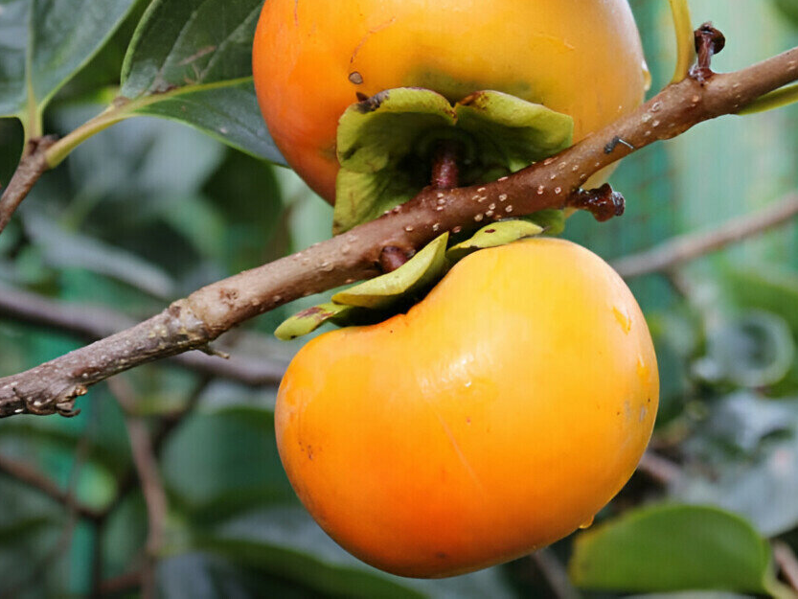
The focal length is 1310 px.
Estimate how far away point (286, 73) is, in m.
0.230
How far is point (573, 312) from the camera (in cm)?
21.2
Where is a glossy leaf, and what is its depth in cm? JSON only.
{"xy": [222, 23], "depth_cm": 27.5}
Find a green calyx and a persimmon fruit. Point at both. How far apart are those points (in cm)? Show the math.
Green calyx: at (402, 282), depth ≈ 21.5 cm
Persimmon fruit: at (440, 14), depth ≈ 22.0 cm
Difference in the image plane ≈ 4.5 cm
Depth difference = 22.0 - 21.5 = 0.5 cm
Total distance = sqrt(difference in the image plane^2 + depth difference^2) = sqrt(4.5^2 + 0.5^2) = 4.5 cm
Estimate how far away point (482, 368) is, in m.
0.206
